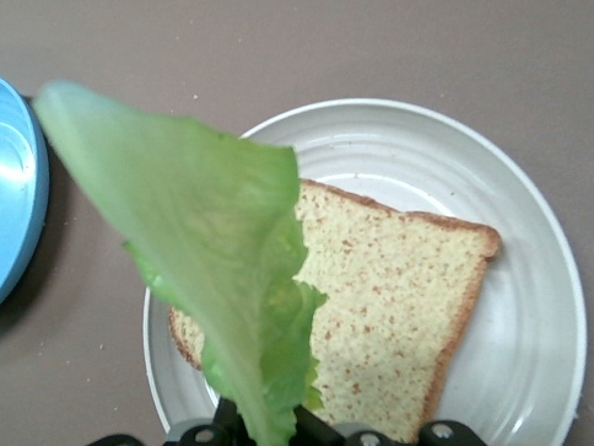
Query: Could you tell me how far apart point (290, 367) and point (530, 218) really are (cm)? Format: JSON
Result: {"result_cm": 12.1}
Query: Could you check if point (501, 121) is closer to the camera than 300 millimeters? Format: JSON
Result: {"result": true}
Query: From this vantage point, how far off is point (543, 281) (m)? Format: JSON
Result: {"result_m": 0.188}
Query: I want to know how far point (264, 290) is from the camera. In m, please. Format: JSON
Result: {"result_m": 0.120}
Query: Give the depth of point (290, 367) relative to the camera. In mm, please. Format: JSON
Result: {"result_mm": 126}
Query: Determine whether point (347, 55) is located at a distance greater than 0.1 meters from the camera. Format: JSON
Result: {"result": true}
